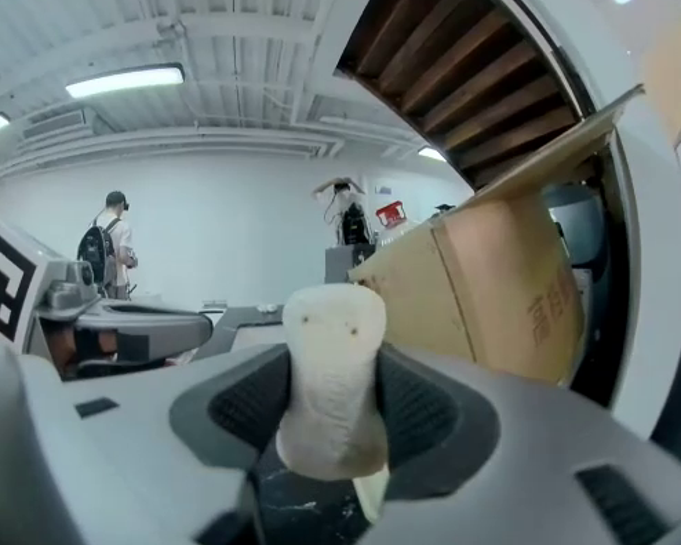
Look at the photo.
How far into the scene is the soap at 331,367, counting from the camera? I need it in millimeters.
90 mm or so.
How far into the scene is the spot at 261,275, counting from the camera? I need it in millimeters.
2570 mm or so.
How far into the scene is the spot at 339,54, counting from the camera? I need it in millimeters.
1109 mm or so.
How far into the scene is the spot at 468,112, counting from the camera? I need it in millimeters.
1297 mm or so.
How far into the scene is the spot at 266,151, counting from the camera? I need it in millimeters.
2335 mm or so.
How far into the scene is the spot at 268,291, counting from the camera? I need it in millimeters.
2611 mm or so.
